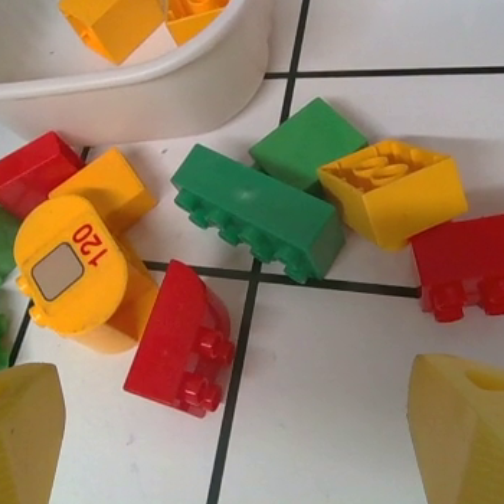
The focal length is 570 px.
Moving forward 19 cm along where it's aimed, does the hand stay short of the long green brick at pixel (288, 226)?
no

How far off are the gripper fingertips from the yellow brick at pixel (395, 189)? A rough figure will do.
Close to 10 cm.

Left or right of the gripper: the long green brick at pixel (288, 226)?
For the long green brick at pixel (288, 226), it's right.

